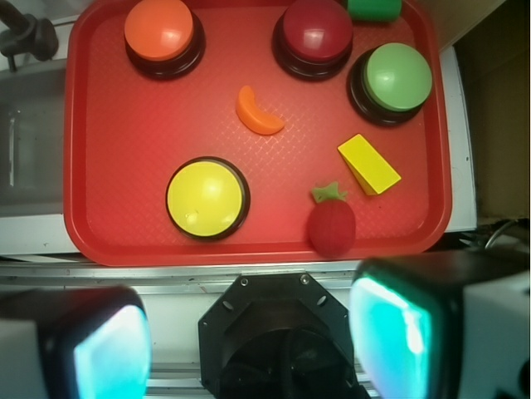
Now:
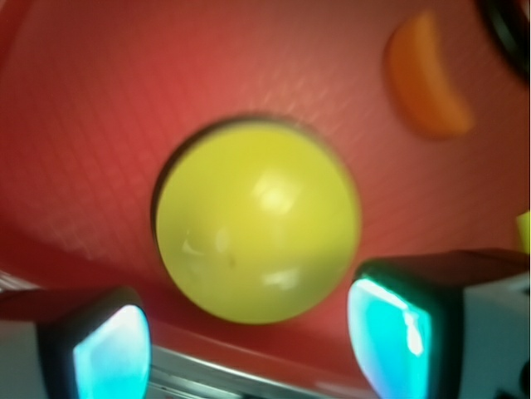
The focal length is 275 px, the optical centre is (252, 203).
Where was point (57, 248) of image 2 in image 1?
[136, 245]
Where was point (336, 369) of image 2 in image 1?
[270, 250]
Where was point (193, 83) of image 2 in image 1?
[166, 158]
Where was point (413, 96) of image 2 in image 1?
[251, 125]
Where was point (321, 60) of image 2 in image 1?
[212, 127]
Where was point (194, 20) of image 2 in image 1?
[156, 134]
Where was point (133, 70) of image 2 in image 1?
[141, 162]
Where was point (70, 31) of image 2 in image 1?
[110, 157]
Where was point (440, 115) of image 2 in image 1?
[264, 127]
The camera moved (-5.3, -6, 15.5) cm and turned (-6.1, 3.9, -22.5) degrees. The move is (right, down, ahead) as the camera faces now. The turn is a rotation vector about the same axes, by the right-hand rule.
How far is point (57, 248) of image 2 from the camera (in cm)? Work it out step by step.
In image 1: (136, 245)
Lens distortion: too large to triangulate
Depth ≈ 11.9 cm
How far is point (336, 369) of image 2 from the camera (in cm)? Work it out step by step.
In image 1: (270, 250)
Lens distortion: too large to triangulate
Depth ≈ 12.3 cm
